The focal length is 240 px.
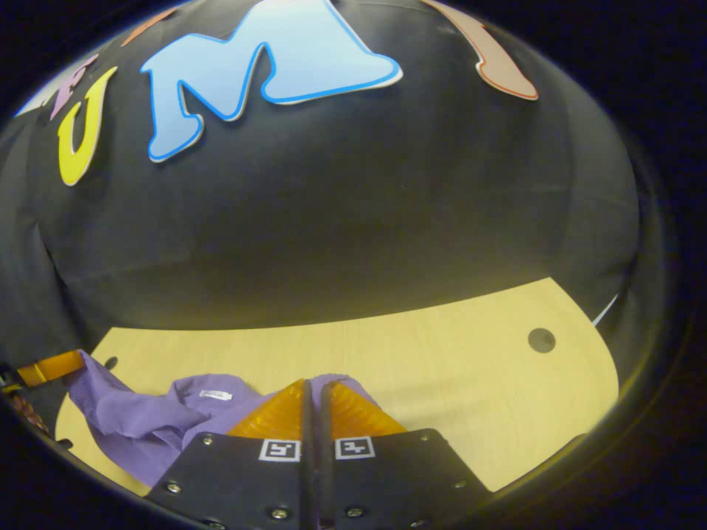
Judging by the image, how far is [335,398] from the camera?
10.7 cm

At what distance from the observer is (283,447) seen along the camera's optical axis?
0.182ft

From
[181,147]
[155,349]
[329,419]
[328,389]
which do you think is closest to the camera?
[329,419]

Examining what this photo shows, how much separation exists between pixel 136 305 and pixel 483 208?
2.372ft

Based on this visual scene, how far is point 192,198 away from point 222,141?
10.3 centimetres

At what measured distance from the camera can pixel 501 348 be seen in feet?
0.959

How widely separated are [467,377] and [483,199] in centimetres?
27.3

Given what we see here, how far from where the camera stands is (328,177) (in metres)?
0.259

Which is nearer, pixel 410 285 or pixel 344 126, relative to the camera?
pixel 344 126

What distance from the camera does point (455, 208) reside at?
0.294m

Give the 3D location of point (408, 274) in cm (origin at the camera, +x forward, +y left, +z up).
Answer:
(35.2, -8.3, -1.7)

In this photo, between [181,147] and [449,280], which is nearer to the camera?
[181,147]

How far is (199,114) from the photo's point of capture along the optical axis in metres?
0.197

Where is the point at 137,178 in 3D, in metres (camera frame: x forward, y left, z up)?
(0.239, 0.340, 0.168)

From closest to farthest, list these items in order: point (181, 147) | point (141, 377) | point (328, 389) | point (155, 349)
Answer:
point (328, 389) → point (181, 147) → point (141, 377) → point (155, 349)

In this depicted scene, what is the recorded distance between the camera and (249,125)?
21.3cm

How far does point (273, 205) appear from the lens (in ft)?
0.904

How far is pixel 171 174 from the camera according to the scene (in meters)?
0.240

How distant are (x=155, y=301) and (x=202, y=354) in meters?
0.177

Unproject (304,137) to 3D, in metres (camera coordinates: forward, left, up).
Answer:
(0.228, 0.049, 0.164)

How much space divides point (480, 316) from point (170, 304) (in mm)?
592

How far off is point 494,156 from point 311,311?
0.394 metres
